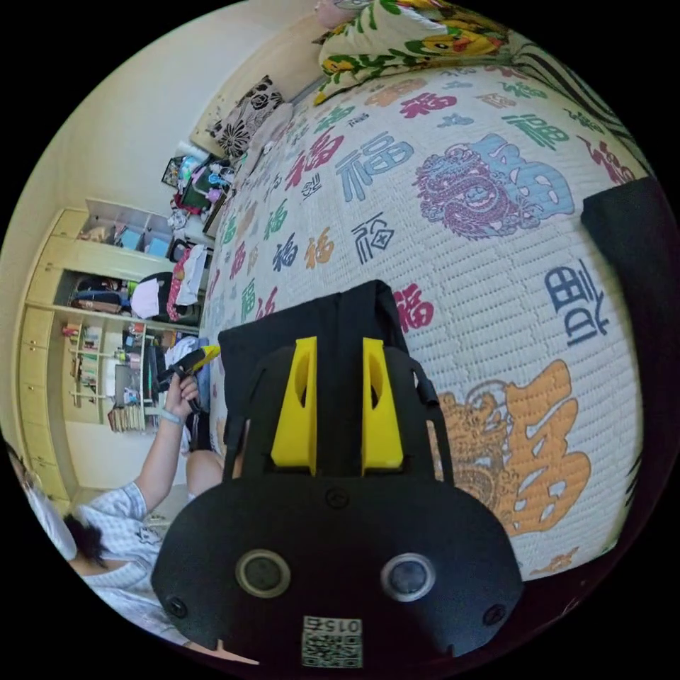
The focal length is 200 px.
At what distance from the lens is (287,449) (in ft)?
0.201

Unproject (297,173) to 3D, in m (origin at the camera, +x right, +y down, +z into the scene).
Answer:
(-0.106, -0.400, 0.356)

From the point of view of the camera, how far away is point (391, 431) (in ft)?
0.220

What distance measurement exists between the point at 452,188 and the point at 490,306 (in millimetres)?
128

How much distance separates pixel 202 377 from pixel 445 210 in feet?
2.421

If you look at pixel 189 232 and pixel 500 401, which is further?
pixel 189 232

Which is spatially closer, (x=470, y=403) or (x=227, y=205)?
(x=470, y=403)

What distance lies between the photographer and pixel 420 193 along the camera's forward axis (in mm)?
168

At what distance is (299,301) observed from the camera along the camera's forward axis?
0.272 m

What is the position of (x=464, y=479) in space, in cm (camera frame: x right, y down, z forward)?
(9.8, 10.8, 11.9)

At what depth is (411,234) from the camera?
0.565 ft

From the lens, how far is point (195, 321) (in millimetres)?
1899

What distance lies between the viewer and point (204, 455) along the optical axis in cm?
46.1

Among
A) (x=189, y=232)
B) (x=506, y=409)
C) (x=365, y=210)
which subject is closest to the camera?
(x=506, y=409)

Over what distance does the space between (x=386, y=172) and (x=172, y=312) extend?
4.959 ft

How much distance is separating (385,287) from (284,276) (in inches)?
7.69

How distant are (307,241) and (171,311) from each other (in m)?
1.383

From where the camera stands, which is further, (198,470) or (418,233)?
(198,470)

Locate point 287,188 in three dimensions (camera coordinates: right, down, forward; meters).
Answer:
(-0.128, -0.360, 0.367)

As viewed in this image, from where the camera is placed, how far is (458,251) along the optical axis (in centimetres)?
14.3

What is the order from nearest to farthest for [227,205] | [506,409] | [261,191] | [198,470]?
1. [506,409]
2. [198,470]
3. [261,191]
4. [227,205]

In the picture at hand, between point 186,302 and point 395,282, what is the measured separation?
1.338 metres

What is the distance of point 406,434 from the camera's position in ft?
0.217
